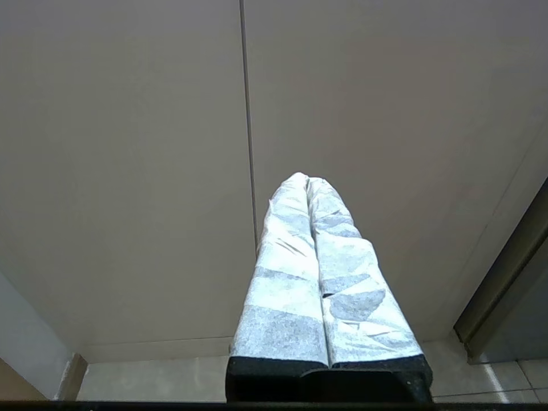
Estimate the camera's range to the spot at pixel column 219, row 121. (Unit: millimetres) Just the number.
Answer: 640
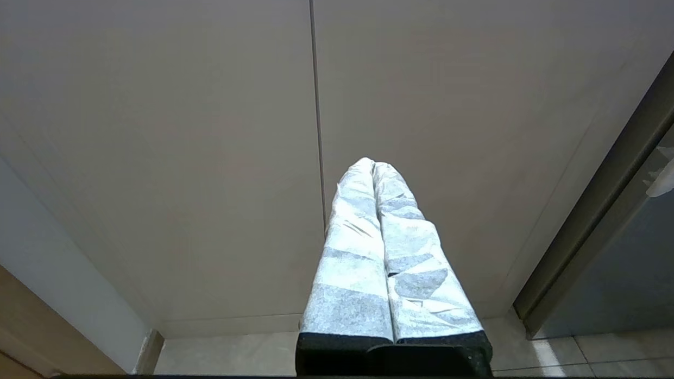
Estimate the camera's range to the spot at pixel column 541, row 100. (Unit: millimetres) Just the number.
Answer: 642
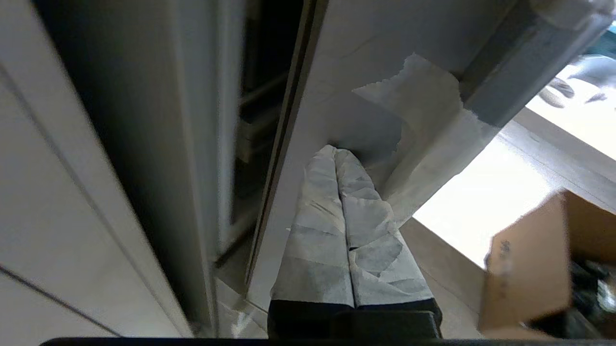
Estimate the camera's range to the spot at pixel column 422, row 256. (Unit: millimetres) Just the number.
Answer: 1310
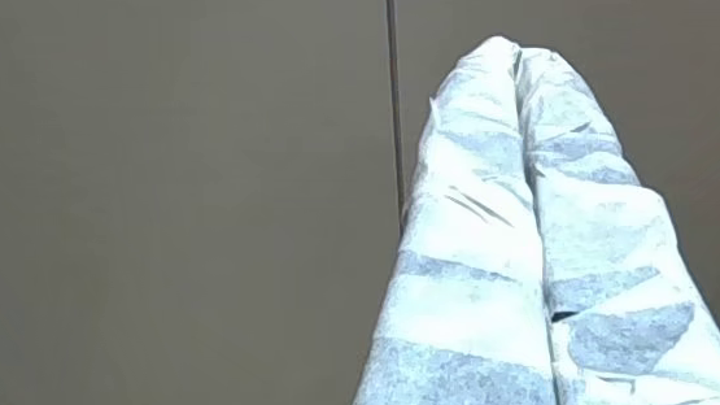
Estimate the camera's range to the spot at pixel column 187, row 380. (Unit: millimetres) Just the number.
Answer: 1109
